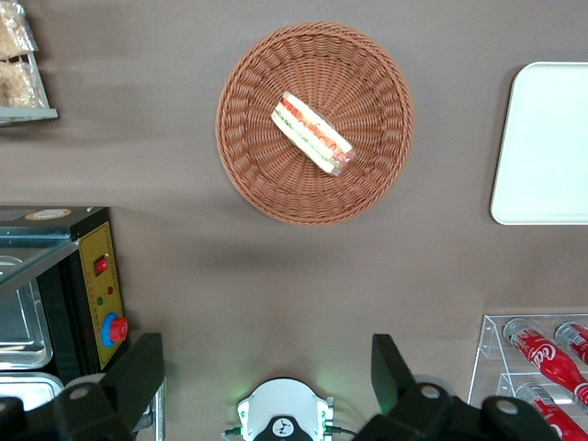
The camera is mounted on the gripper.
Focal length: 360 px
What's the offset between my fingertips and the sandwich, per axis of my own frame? 3.7 cm right; 12.2 cm up; 35.3 cm forward.
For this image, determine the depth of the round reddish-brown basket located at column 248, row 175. 56.6 cm.
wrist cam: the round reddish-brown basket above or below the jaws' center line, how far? 6.2 cm up.
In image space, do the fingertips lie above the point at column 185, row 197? No.
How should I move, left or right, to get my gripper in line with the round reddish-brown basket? Left.
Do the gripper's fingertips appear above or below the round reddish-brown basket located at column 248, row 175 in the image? Below.
